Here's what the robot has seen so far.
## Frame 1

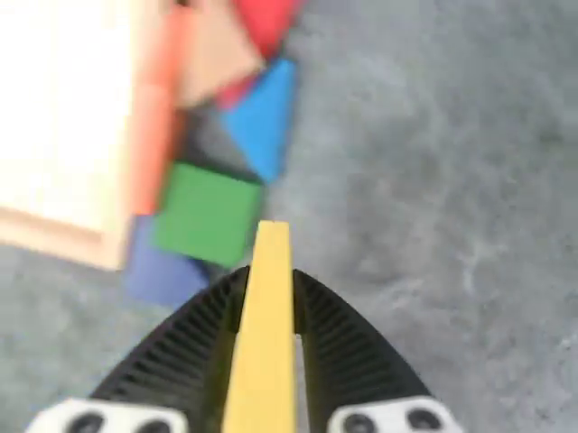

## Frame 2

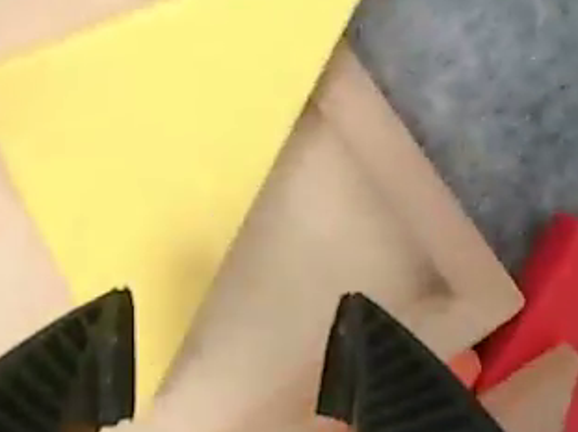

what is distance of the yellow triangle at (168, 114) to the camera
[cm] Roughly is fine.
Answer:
About 13 cm from the camera.
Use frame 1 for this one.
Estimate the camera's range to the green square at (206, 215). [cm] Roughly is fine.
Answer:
The green square at (206, 215) sits about 17 cm away.
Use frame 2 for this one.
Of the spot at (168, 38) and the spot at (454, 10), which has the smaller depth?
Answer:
Closer: the spot at (168, 38)
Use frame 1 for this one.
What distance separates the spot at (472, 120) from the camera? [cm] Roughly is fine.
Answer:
The spot at (472, 120) sits about 17 cm away.
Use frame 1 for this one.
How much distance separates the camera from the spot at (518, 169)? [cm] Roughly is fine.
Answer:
I'd say 17 cm.
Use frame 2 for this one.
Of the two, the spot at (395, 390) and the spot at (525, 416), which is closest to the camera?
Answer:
It looks like the spot at (395, 390) is nearer.
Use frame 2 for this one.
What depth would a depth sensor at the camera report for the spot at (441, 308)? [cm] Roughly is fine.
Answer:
I'd say 16 cm.
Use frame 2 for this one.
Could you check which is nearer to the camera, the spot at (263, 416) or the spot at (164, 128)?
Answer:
The spot at (164, 128).
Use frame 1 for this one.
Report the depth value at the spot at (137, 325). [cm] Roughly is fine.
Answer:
The spot at (137, 325) sits about 20 cm away.
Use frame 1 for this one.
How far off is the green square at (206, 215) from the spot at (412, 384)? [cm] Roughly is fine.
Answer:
~11 cm
